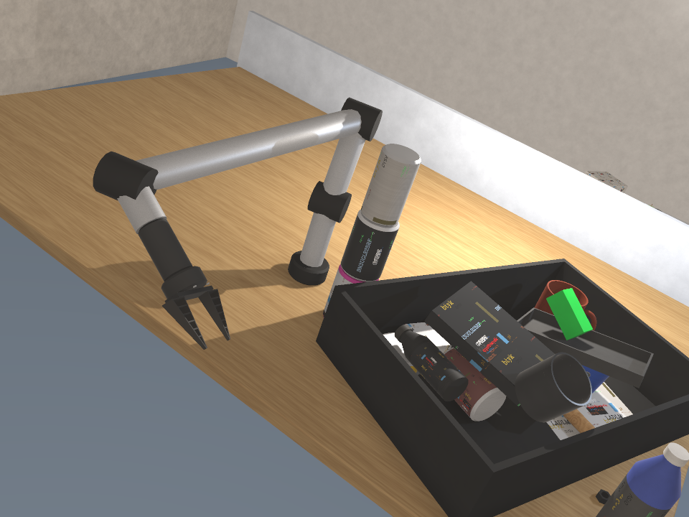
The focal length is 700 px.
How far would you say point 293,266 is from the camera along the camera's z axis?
1.339 meters

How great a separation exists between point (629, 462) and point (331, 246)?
70.4 cm

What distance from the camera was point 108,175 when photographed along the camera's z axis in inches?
35.75

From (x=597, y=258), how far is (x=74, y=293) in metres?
1.811

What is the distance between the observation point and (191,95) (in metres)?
1.976

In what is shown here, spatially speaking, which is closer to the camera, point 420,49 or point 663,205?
point 663,205

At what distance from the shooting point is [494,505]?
965 millimetres

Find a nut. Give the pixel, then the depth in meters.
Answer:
[603,496], 1.091 meters

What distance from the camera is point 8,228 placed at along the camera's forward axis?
277.4 cm

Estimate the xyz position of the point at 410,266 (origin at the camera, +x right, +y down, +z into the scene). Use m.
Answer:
(0.143, 0.018, 1.523)

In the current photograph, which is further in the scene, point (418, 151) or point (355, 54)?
point (355, 54)

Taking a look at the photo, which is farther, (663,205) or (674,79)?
(663,205)

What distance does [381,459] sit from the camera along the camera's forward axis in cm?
102.2

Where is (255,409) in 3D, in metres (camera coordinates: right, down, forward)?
(-0.136, 0.230, 1.066)

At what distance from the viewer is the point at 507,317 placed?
47.81 inches

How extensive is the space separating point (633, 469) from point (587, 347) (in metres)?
0.343

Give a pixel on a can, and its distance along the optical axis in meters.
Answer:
(367, 249), 1.167 meters

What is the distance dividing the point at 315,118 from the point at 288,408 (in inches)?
18.57

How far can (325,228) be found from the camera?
4.252 feet
